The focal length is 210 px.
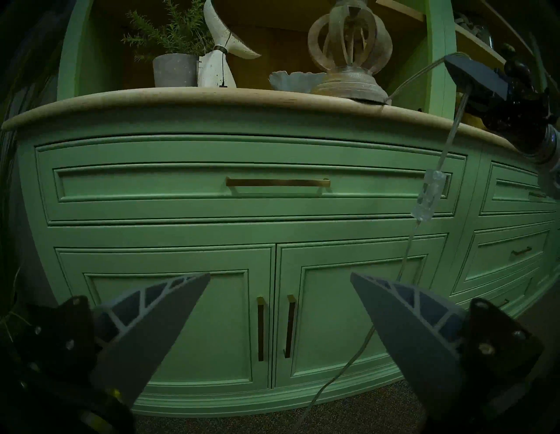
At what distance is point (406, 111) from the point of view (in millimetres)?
309

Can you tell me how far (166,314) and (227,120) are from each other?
27.9cm

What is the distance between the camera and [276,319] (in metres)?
0.43

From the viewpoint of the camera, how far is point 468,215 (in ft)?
1.46

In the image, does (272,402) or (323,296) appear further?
(272,402)

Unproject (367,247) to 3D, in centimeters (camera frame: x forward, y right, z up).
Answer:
(41.3, 17.4, -5.8)

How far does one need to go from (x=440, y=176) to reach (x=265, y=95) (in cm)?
24.5

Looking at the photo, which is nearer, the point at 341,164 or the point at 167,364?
the point at 341,164

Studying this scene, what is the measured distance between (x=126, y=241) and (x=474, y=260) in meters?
0.83

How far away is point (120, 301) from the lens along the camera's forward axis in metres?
0.07

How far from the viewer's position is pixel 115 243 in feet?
1.05

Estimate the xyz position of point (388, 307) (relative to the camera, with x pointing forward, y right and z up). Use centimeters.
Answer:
(8.0, 4.3, -3.5)

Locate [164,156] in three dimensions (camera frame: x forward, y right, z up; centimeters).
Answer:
(29.4, -16.6, 8.9)

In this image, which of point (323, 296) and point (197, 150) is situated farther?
point (323, 296)

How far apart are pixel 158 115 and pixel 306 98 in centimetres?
20.6

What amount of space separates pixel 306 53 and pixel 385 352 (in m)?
0.96

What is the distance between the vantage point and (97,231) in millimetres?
308

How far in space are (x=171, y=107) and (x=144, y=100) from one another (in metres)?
0.04

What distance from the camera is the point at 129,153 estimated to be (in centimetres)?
28.2

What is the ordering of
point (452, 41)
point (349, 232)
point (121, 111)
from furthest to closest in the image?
1. point (452, 41)
2. point (349, 232)
3. point (121, 111)

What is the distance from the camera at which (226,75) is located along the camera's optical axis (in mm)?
411

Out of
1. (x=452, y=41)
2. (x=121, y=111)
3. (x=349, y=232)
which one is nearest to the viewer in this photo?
(x=121, y=111)

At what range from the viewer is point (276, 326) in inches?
17.34
